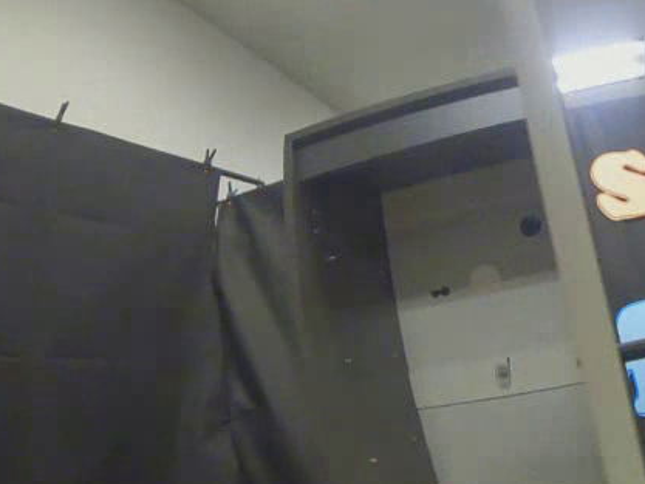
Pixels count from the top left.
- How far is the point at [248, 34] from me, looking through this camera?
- 98.5 inches.
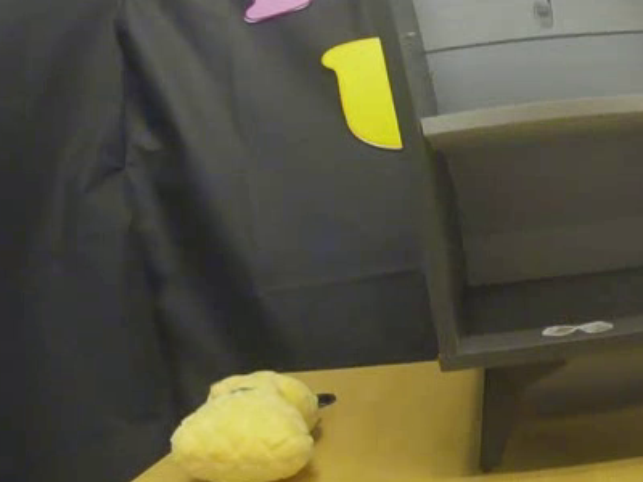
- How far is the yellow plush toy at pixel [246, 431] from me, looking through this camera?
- 16.6 inches.
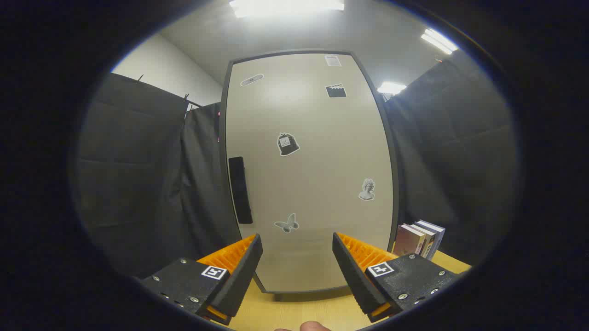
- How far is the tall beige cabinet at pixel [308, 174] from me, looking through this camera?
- 10.2 inches.
